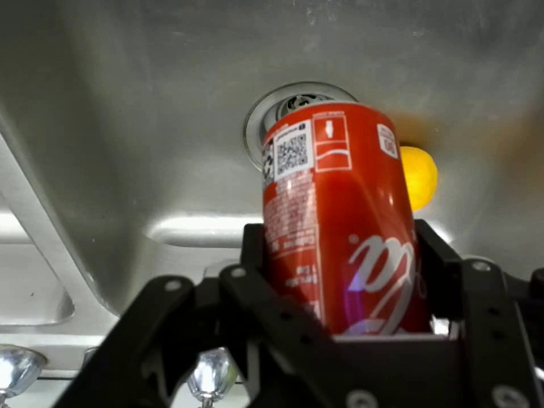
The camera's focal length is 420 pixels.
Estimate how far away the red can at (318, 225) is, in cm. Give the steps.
Physical size ≈ 5.1 cm
Endpoints: (265, 234), (411, 211)
Size in pixels = √((411 - 265)² + (234 - 211)²) = 148 px
Depth = focal length × physical size / size in pixels = 420 × 5.1 / 148 = 14.5 cm
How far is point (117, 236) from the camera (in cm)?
38.8
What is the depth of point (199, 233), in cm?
43.2
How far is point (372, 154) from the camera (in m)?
0.14
